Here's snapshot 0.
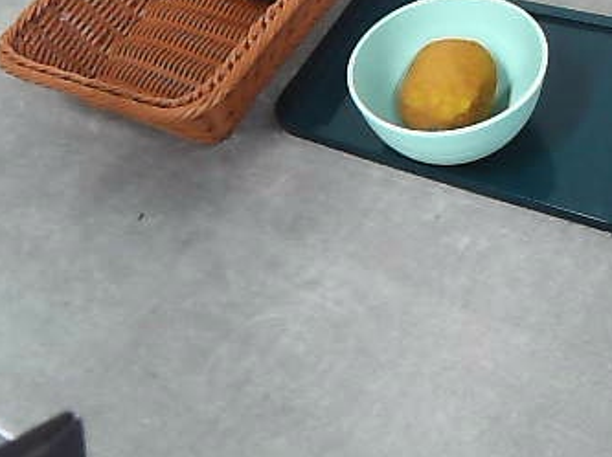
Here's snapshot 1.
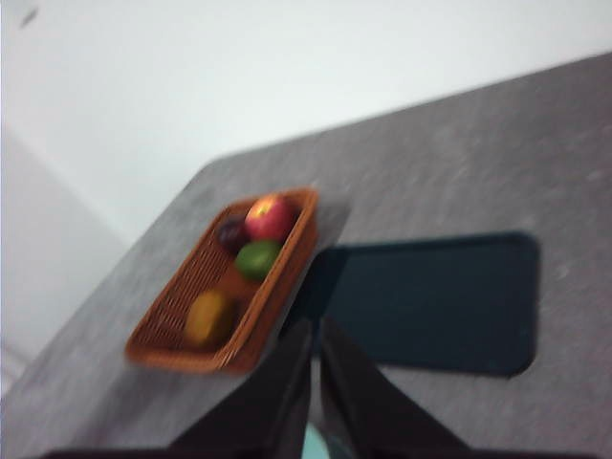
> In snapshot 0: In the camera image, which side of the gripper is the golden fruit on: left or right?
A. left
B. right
B
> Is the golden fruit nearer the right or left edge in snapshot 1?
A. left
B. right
A
